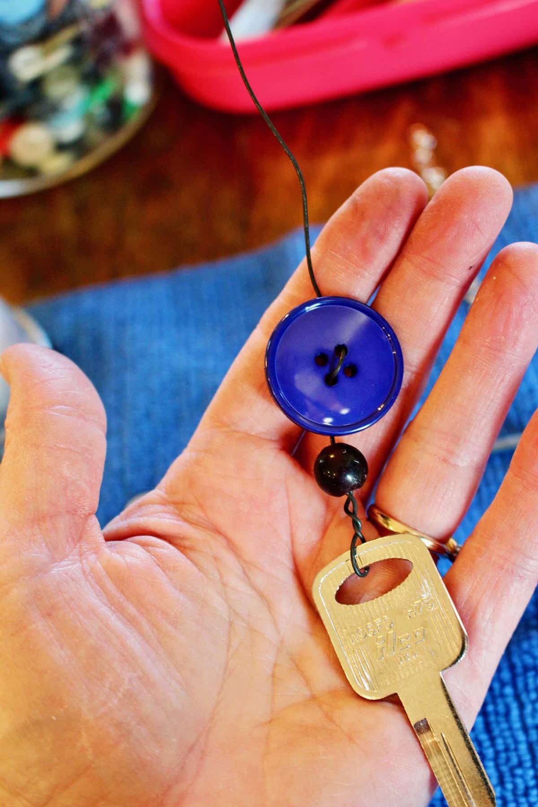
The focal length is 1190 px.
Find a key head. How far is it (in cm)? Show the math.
Position in the image: (392, 620)
Opposite edges: (369, 540), (418, 686)
Apparent size = sqrt((418 - 369)^2 + (686 - 540)^2) = 154 px
Real size: about 2.7 cm
Depth = focal length * real size / apparent size = 1190 * 2.7 / 154 = 20.9 cm
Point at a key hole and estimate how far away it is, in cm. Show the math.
Position in the image: (374, 582)
Opposite edges: (336, 600), (411, 563)
Apparent size = sqrt((411 - 336)^2 + (600 - 563)^2) = 84 px
Real size: about 1.5 cm
Depth = focal length * real size / apparent size = 1190 * 1.5 / 84 = 21.2 cm
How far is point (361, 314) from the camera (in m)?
0.224
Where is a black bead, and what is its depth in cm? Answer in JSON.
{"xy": [340, 469], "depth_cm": 21.6}
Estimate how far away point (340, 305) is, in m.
0.224
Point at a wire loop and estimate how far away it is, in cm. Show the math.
Position in the image: (357, 533)
Opposite edges: (350, 492), (361, 576)
Apparent size = sqrt((361 - 350)^2 + (576 - 492)^2) = 85 px
Real size: about 1.5 cm
Depth = focal length * real size / apparent size = 1190 * 1.5 / 85 = 21.0 cm
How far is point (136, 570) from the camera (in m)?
0.215
